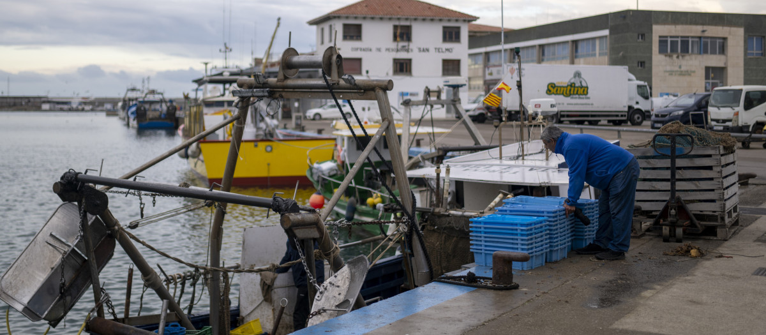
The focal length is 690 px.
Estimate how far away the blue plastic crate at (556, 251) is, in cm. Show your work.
Edges: (546, 255), (570, 250)
True span ≈ 27.0 cm
Apparent span = √((570 - 546)² + (255 - 250)²) = 25 px
Depth = focal length × true span / apparent span = 690 × 27.0 / 25 = 745.2 cm
